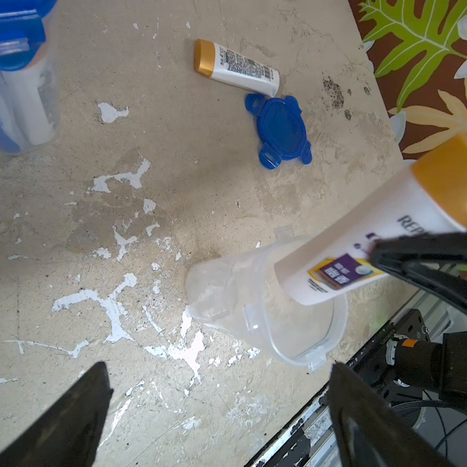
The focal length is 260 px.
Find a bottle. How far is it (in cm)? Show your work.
Position in the image: (220, 64)
Edges: (194, 53), (278, 85)
Span in the image = sqrt((278 - 194)^2 + (85 - 53)^2) = 90 px
True span ≈ 12.0 cm
Depth = focal length * true span / span in the image = 260 * 12.0 / 90 = 34.7 cm
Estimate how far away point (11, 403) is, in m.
0.201
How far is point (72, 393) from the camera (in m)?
0.077
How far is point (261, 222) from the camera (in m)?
0.343
